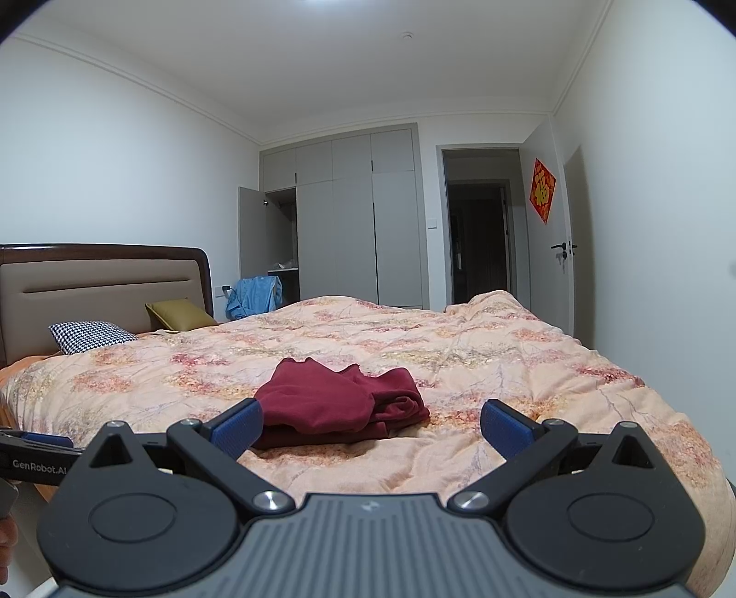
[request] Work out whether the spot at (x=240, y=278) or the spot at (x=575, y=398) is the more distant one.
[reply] The spot at (x=240, y=278)
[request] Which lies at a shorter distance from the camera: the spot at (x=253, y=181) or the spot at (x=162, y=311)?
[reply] The spot at (x=162, y=311)
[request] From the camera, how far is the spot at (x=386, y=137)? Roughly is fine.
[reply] 3.1m
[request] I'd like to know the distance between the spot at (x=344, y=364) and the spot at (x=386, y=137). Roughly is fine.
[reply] 3.0m
